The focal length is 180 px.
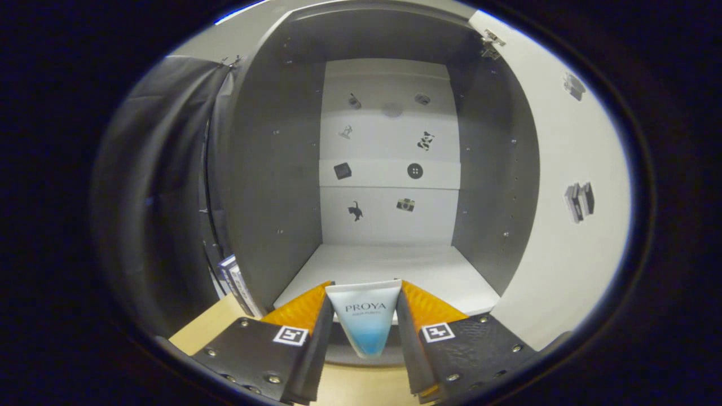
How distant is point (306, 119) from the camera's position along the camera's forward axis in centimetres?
32.9

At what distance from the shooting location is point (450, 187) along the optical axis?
17.05 inches

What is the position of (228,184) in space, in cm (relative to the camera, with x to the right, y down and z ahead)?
(-13.7, -2.9, 14.6)

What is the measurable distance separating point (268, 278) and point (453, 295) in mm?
289

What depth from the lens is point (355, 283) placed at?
30.3 centimetres

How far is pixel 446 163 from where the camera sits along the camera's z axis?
1.383ft

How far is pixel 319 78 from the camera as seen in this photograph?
1.141 ft

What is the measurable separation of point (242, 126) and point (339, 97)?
0.350m

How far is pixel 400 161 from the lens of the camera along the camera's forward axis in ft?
1.407

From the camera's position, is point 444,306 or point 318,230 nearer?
point 444,306

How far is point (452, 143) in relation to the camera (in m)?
0.409

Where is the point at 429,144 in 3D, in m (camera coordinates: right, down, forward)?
(0.158, -0.190, 0.415)

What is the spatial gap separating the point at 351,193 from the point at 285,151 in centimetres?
21.9

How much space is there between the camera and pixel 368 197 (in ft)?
1.479

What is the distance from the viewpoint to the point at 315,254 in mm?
410

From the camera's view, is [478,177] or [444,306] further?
[478,177]

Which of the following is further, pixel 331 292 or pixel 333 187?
pixel 333 187

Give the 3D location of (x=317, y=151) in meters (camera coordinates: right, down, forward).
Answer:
(-0.117, -0.163, 0.419)

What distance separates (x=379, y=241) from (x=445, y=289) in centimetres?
23.5

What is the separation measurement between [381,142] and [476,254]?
1.196 ft

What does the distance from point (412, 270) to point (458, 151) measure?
35.2 centimetres

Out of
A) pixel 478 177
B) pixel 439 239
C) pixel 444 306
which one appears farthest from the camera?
pixel 439 239

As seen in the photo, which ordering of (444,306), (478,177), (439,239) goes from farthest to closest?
(439,239)
(478,177)
(444,306)
